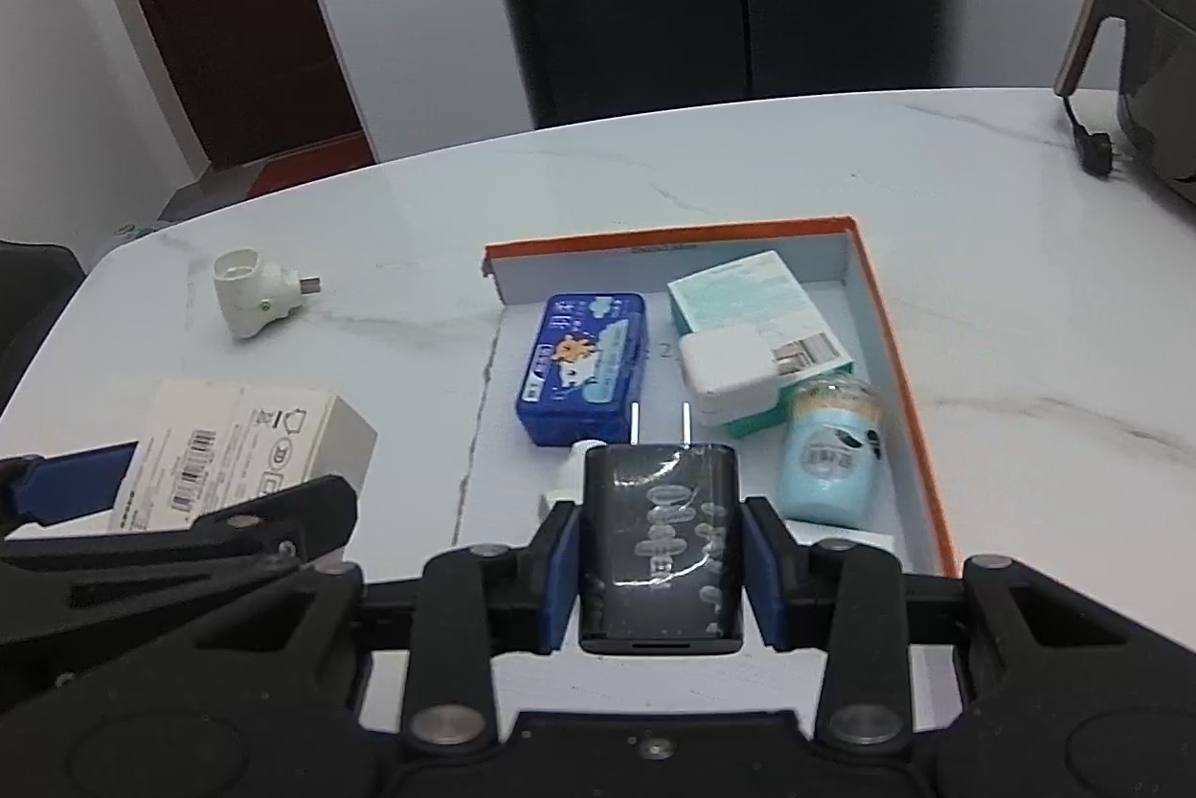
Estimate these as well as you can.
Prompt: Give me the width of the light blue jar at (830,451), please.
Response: About 4.6 centimeters

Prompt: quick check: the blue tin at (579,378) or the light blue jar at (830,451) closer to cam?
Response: The light blue jar

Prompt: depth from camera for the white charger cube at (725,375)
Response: About 32.7 centimeters

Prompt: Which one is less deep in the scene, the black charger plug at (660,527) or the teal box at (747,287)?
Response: The black charger plug

